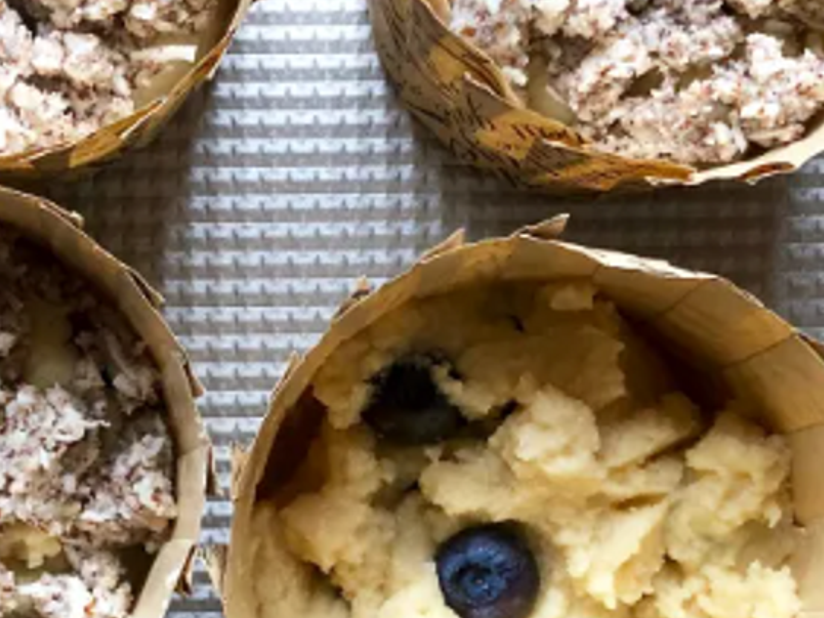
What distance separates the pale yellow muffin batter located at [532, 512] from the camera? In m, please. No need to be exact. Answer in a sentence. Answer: In camera coordinates, the pale yellow muffin batter located at [532, 512] has a depth of 0.27 m.
